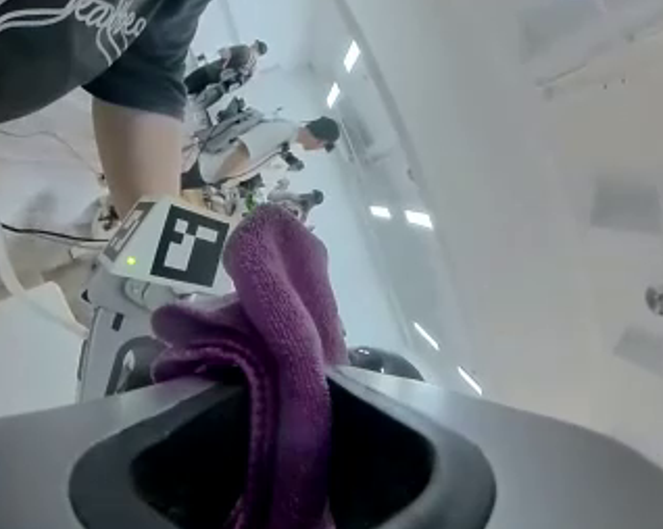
### How far is pixel 434,205 from where the picture was taken in feet? Digits only.
9

### what depth is pixel 372,315 at
In feet, please. Digits only.
27

### Depth of pixel 488,71 from the viewer in feet? Digits only.
7

